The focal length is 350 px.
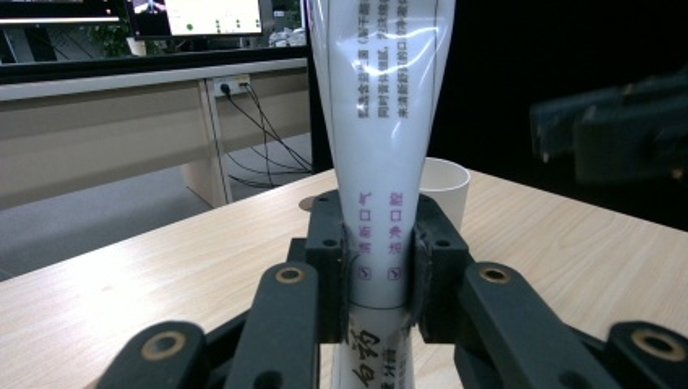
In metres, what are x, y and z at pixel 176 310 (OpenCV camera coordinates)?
(-0.144, 0.099, 0.300)

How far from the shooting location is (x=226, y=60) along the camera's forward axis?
1005 millimetres

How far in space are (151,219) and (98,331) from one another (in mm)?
1597

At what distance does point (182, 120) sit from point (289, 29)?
2.834 feet

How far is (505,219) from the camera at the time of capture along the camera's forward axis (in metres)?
0.431

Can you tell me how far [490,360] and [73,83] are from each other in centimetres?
137.9

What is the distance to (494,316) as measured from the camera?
0.059 m

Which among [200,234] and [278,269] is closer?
[278,269]

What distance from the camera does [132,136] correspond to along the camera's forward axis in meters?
1.284

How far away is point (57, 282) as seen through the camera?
1.098 feet

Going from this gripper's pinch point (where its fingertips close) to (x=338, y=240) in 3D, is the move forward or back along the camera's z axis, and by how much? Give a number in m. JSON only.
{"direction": "back", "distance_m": 0.034}

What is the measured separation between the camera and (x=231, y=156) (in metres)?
2.204

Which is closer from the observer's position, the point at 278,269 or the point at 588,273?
the point at 278,269

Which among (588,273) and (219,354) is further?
(588,273)

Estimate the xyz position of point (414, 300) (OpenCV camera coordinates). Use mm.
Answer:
(17, 26, 85)

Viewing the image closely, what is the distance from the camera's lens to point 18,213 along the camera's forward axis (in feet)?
5.816

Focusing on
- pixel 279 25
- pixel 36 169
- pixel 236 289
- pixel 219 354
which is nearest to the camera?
pixel 219 354

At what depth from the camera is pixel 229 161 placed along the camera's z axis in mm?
2213

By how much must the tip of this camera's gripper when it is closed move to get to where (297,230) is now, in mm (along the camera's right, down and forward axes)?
(-63, 35, 298)

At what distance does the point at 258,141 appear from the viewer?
1.660 meters

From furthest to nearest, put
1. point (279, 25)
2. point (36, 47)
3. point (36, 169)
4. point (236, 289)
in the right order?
point (279, 25) → point (36, 47) → point (36, 169) → point (236, 289)

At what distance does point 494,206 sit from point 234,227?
332mm

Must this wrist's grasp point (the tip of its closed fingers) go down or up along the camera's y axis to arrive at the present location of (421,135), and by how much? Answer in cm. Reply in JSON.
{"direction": "up", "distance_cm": 2.1}

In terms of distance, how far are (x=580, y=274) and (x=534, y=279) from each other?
0.048 m

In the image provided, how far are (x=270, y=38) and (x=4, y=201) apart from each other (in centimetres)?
133.0

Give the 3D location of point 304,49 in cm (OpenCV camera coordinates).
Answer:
(-14.1, -51.9, 125.1)

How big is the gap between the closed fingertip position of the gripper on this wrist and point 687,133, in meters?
0.107
